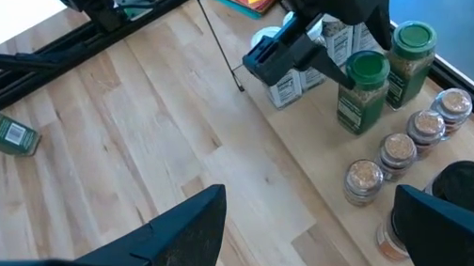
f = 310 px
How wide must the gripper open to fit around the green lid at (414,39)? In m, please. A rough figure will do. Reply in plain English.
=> That'd be about 0.04 m.
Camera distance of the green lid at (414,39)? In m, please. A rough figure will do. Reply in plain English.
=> 0.32 m, roughly.
